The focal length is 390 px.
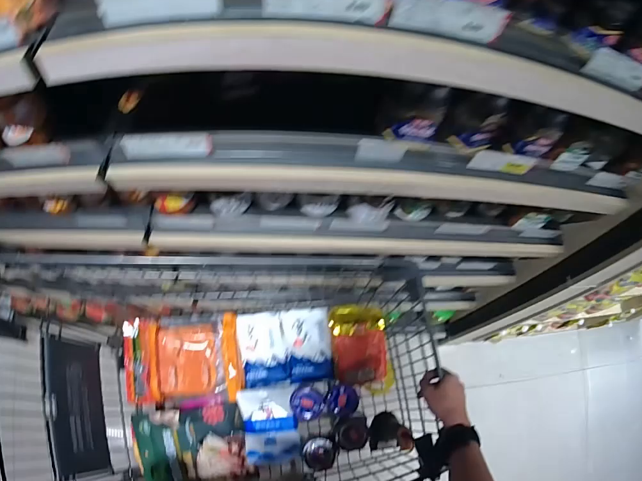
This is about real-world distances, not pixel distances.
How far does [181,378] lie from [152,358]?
0.079 m

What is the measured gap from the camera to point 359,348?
76.5 centimetres

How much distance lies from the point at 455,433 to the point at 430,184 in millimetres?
342

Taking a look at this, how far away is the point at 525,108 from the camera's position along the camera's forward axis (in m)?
0.415

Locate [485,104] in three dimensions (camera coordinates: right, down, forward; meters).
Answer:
(0.189, -0.158, 0.406)

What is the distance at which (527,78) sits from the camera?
0.302 m

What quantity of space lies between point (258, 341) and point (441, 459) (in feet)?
1.540

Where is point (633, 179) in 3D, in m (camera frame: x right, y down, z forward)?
(0.501, -0.102, 0.478)

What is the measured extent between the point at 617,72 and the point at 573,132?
13.8cm

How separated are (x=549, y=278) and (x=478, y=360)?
57.8 centimetres

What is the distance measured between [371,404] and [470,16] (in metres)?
0.755

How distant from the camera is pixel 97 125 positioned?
1.503 ft

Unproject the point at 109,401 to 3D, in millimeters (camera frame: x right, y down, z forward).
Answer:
(-426, 322, 662)

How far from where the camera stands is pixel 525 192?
530 mm

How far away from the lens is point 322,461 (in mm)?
640

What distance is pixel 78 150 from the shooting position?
414mm

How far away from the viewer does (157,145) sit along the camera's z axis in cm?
42.2

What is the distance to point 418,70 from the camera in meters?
0.290
